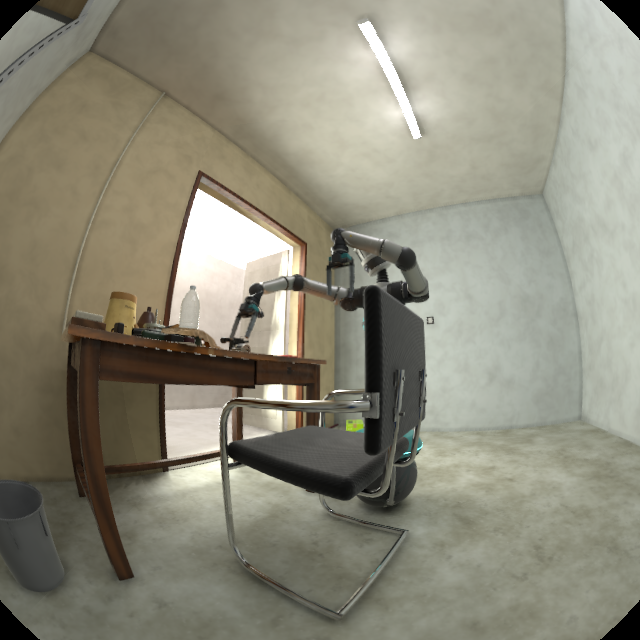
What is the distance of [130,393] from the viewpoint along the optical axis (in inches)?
44.20

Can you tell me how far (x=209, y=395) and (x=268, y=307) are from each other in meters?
2.054

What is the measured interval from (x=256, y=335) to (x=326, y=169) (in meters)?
2.017

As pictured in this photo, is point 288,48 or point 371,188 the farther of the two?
point 371,188

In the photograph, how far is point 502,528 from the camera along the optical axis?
0.597m

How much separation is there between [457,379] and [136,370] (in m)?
2.754

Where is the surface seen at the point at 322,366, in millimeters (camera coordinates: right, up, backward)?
(29, -543, -2959)

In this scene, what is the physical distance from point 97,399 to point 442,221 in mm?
3435

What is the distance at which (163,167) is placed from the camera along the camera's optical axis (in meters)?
1.336

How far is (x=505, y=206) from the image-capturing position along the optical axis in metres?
2.357

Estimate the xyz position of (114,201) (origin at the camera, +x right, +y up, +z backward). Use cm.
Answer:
(-121.8, 70.2, -105.9)

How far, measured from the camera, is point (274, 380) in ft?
3.390

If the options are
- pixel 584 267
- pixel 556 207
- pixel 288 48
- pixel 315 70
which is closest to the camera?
pixel 288 48

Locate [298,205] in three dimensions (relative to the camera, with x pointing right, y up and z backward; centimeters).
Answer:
(-25.4, 135.4, -282.0)

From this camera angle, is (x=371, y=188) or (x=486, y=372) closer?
(x=486, y=372)

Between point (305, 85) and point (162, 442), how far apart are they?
265.3 centimetres

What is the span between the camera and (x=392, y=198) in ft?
9.113

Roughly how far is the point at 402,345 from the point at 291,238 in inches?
93.14

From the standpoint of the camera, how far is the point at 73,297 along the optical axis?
877 millimetres

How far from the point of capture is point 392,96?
4.629 feet

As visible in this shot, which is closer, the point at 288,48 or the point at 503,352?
the point at 288,48

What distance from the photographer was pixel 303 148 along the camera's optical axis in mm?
2056

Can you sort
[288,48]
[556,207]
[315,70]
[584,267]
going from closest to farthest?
[288,48] → [315,70] → [584,267] → [556,207]
